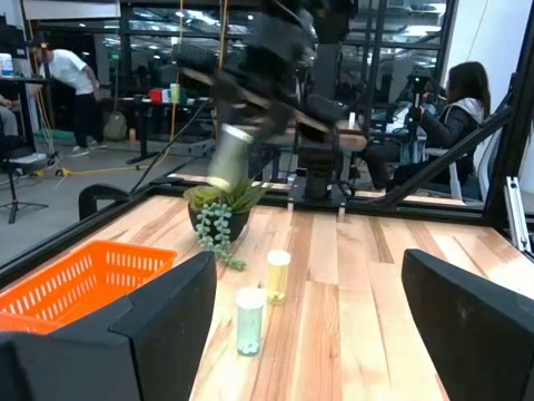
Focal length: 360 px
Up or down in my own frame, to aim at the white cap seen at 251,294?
I'd say down.
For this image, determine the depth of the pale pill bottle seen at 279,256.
Looks like 421 millimetres.
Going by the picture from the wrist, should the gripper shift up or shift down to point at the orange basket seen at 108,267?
Should be down.
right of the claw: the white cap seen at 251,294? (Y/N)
N
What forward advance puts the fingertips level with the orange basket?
281 millimetres from the fingertips.
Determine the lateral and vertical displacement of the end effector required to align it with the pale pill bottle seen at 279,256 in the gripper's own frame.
The gripper should go 12 millimetres to the left and 146 millimetres down.
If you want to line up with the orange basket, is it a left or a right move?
Confirmed: left.
